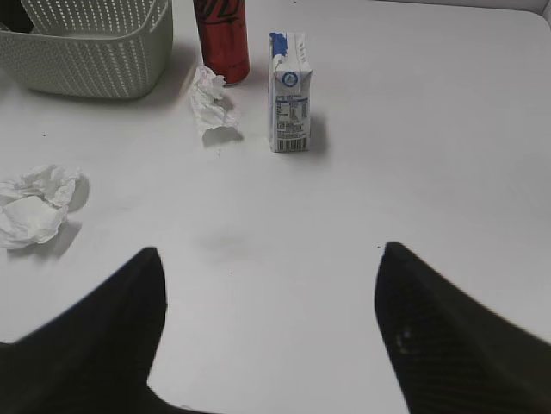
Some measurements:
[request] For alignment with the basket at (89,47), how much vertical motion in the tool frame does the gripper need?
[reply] 27 mm up.
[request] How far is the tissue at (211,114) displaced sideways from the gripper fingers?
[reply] 61 mm to the left.
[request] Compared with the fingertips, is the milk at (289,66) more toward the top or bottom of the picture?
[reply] Top.
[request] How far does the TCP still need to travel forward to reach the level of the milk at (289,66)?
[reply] 296 mm.
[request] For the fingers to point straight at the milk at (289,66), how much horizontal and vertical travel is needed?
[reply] 21 mm to the right / 17 mm up.
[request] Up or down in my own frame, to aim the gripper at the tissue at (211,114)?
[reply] Down.
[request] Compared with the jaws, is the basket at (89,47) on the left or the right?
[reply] Left.
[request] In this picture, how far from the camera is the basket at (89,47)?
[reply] 432 mm.
